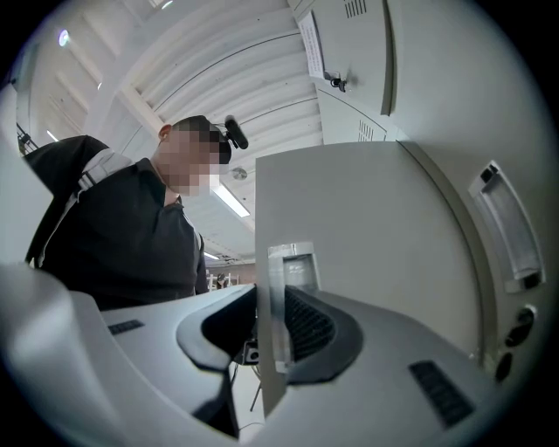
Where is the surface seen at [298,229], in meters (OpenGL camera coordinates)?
(0.020, -0.006, -0.118)

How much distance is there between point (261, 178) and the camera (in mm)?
136

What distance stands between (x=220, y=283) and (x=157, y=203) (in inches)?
184.18

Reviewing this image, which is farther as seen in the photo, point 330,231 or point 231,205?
point 231,205

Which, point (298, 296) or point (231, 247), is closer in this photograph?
point (298, 296)

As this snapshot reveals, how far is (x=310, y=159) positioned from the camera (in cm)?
13.1

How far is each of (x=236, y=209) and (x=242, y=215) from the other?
0.703 feet

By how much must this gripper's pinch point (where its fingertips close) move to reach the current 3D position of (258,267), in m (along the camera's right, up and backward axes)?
(-0.010, 0.012, -0.010)

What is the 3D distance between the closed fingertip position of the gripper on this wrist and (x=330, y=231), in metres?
0.071

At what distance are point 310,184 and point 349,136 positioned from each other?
0.352 meters

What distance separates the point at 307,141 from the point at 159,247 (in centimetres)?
198.4

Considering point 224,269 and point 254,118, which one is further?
point 224,269

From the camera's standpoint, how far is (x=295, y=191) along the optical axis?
12.7cm

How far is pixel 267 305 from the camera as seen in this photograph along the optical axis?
10.6 centimetres

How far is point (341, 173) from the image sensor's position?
120 mm

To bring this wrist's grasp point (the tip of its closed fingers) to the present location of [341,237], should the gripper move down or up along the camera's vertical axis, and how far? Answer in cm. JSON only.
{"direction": "up", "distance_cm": 3.9}

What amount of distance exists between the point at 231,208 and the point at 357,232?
216.8 cm

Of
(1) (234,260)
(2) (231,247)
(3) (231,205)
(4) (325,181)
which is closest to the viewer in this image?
(4) (325,181)

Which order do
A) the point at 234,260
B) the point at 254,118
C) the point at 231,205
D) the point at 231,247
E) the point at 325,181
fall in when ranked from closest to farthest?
the point at 325,181 → the point at 254,118 → the point at 231,205 → the point at 231,247 → the point at 234,260

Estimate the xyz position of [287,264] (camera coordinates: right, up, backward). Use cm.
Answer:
(1.0, -3.8, -11.4)

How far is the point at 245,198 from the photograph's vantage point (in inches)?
101.09

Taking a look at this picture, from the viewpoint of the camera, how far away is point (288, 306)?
0.100 meters

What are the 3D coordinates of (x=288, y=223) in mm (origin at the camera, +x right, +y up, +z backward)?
(11, -1, -121)

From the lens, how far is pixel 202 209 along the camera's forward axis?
2.407 m

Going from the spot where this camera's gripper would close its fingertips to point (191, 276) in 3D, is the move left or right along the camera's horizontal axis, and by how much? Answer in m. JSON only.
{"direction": "left", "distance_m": 0.220}

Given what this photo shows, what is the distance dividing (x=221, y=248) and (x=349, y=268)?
4.151m

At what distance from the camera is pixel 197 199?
2.172 m
